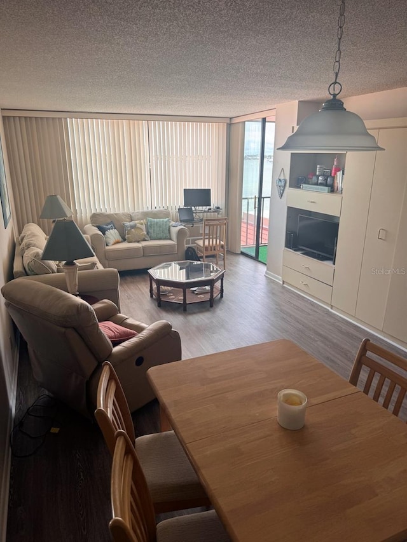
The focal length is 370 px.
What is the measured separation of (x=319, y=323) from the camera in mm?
4270

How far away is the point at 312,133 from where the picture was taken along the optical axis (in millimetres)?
1680

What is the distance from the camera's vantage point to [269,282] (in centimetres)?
564

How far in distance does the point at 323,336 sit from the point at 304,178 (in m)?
2.22

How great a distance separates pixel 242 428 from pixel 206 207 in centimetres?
606

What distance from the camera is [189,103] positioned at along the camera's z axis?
491 centimetres

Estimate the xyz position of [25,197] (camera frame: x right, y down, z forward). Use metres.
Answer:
(-2.81, -1.16, 5.92)

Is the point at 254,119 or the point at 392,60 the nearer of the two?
the point at 392,60

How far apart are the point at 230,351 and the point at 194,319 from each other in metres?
2.29

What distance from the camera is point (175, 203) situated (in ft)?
23.1

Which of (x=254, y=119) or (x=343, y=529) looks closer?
(x=343, y=529)

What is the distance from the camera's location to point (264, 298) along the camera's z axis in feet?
16.4

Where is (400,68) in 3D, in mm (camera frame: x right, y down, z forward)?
(1517, -1554, 2877)

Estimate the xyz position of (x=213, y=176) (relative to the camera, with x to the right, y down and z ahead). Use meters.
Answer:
(0.20, -1.83, 7.22)

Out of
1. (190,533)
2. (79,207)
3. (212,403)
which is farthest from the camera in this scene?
(79,207)

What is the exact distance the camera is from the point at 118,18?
73.8 inches

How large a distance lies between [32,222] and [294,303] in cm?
432

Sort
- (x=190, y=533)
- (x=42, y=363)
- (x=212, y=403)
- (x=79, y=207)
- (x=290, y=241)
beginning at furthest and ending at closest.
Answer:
(x=79, y=207), (x=290, y=241), (x=42, y=363), (x=212, y=403), (x=190, y=533)

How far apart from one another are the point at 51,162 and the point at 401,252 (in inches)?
204

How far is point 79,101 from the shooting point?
4797mm

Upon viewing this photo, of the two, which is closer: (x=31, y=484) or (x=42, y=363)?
(x=31, y=484)

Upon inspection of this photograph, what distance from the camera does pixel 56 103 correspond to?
4910mm

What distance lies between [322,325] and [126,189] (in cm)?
415
